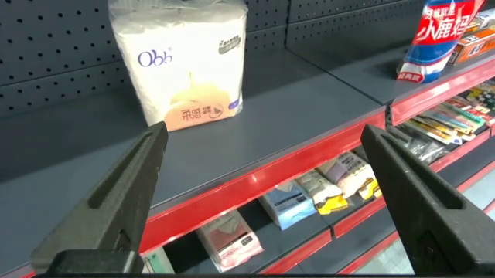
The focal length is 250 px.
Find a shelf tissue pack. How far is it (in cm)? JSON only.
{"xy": [181, 35], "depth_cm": 31.1}
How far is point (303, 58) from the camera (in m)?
0.595
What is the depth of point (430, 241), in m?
0.081
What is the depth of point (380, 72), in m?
0.535
